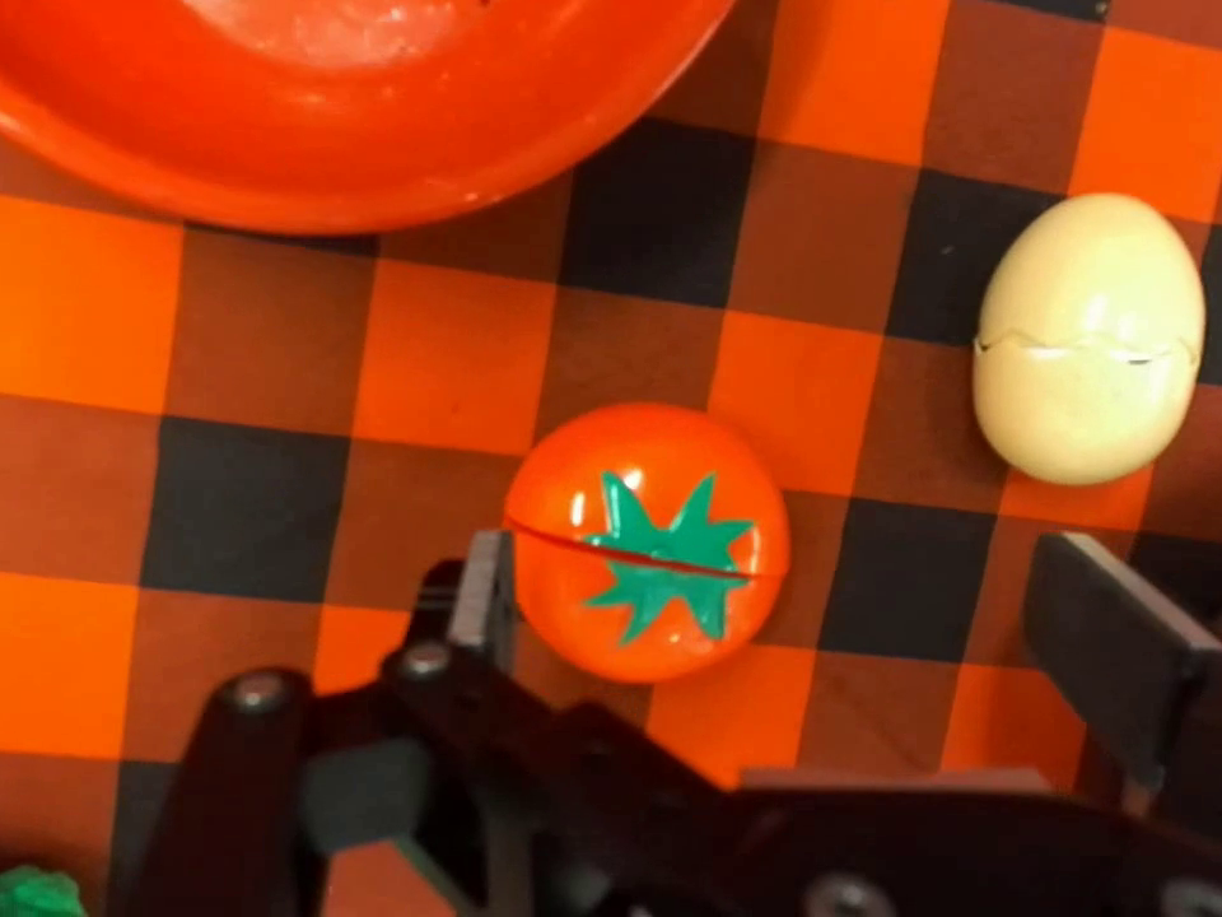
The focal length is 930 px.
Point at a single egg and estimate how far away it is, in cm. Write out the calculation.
Pixel: (1088, 338)
Opposite edges: (1059, 484), (1121, 195)
Apparent size = √((1121 − 1059)² + (484 − 195)²) = 296 px
Actual size ≈ 6.3 cm
Distance = focal length × actual size / apparent size = 930 × 6.3 / 296 = 19.8 cm
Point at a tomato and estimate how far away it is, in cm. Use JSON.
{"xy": [651, 543], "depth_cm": 18.4}
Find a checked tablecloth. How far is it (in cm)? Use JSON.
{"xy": [253, 508], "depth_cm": 21.0}
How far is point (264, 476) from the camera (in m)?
0.210
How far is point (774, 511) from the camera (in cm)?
19.1
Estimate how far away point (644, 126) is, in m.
0.211
